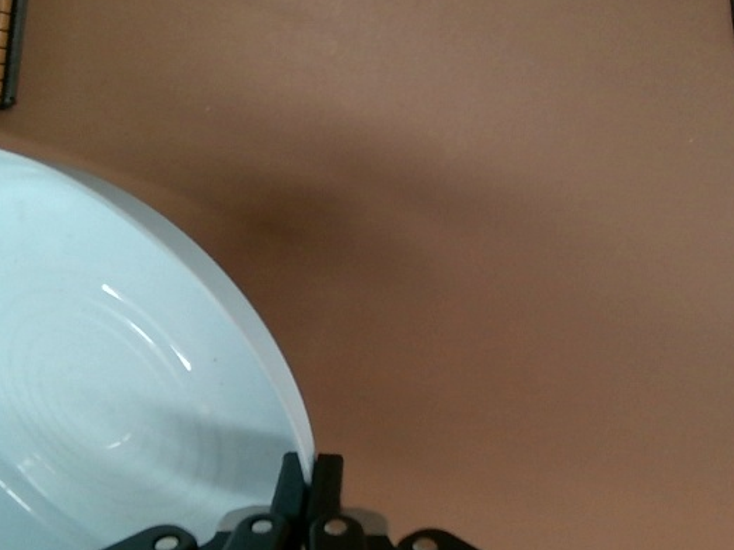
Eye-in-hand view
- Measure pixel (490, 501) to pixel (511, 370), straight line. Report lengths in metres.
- 0.153 metres
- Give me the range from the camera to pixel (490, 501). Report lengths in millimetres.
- 563 millimetres
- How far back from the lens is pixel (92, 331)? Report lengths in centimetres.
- 17.1 centimetres
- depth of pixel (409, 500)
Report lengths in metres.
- 0.564 metres
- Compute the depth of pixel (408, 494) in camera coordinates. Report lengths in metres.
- 0.562 metres
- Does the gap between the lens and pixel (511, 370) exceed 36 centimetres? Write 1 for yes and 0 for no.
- 1
